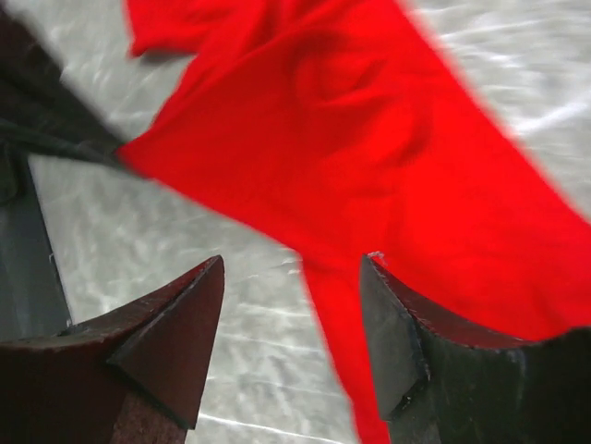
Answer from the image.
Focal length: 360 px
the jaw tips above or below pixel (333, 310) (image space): above
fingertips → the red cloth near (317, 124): 7 inches
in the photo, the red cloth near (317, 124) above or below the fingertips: above
